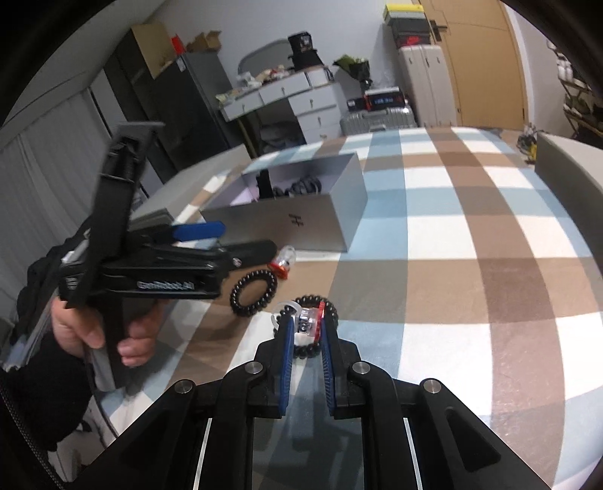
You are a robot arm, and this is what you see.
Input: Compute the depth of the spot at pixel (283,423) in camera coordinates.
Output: Roughly 12.2 centimeters from the viewpoint.
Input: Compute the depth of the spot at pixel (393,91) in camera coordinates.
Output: Roughly 99.8 centimeters from the viewpoint.
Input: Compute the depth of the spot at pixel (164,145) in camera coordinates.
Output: Roughly 196.2 centimeters from the viewpoint.
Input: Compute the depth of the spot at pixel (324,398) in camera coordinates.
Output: Roughly 12.9 centimeters from the viewpoint.
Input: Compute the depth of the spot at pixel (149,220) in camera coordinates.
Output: Roughly 54.0 centimeters from the viewpoint.
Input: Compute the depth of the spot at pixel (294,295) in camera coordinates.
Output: Roughly 20.1 centimeters from the viewpoint.
